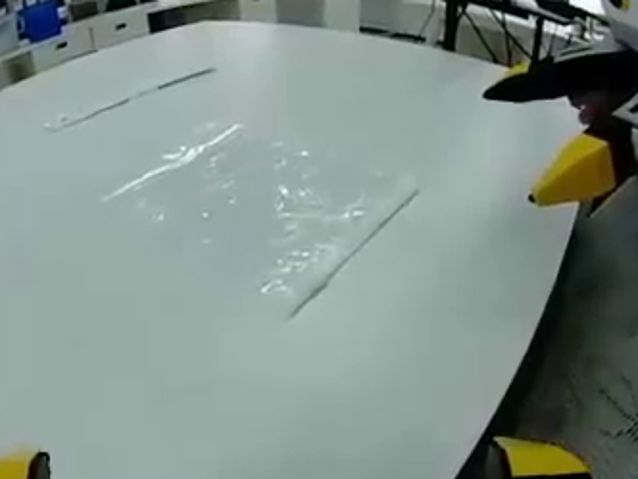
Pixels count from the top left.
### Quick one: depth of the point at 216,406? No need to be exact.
178 mm

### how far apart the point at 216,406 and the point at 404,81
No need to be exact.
547 mm

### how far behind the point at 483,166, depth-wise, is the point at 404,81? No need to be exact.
207 mm

